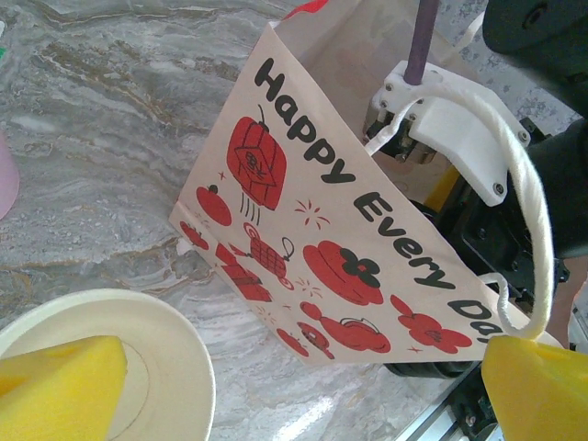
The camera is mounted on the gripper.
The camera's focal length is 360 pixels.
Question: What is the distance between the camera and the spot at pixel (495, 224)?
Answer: 166 mm

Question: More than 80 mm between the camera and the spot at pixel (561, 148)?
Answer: yes

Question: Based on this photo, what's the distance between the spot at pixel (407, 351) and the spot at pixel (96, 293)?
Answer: 182 mm

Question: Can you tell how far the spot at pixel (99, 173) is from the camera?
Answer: 350 mm

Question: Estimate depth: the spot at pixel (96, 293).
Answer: 144 mm

